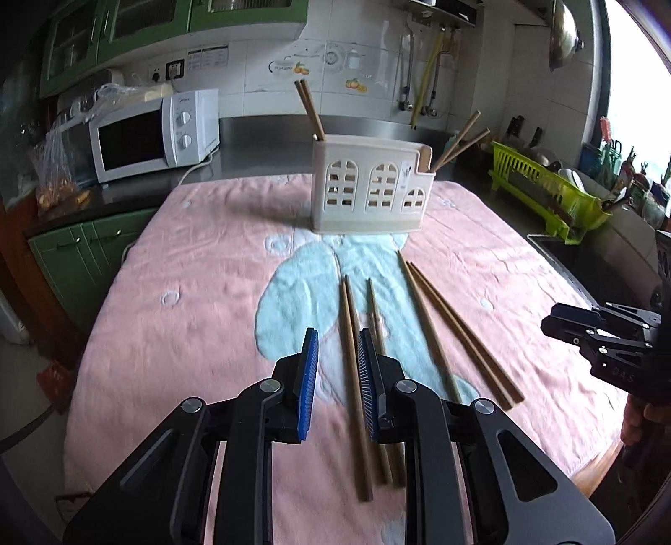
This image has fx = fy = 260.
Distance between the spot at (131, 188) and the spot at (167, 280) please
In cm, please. 56.1
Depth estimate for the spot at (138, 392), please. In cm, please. 16.7
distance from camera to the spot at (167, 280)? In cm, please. 28.2
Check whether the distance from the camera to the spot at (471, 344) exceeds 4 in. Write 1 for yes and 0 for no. 1
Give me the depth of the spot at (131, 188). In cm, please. 56.6
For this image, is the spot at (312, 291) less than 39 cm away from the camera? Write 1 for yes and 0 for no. 1
